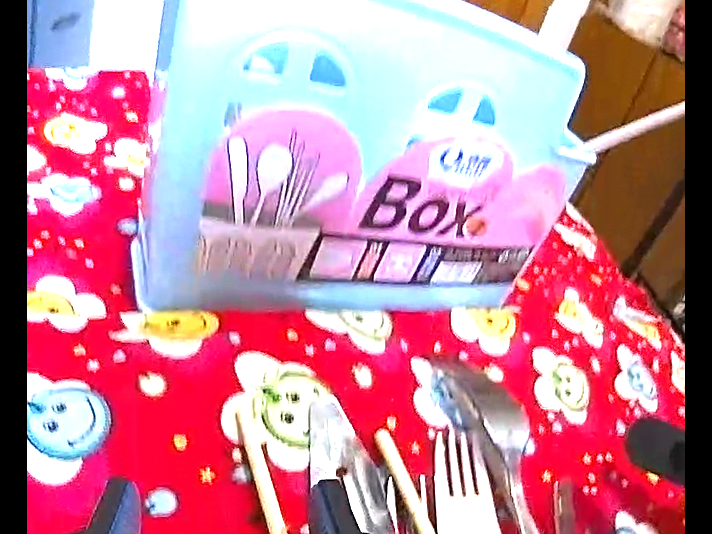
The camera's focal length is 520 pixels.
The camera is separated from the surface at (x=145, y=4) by 118.4 centimeters.
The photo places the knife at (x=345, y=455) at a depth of 15.8 centimeters.
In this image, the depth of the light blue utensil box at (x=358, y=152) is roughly 16.8 centimeters.
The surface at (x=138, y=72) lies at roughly 34.5 centimeters from the camera.
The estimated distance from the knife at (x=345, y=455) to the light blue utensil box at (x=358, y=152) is 9.7 centimeters.
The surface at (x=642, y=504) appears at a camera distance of 20.0 centimeters.
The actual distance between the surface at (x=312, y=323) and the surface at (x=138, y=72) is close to 26.6 centimeters.
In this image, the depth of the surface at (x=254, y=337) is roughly 17.8 centimeters.
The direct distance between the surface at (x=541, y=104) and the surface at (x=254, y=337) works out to 13.8 centimeters.
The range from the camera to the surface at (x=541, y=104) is 18.3 centimeters.
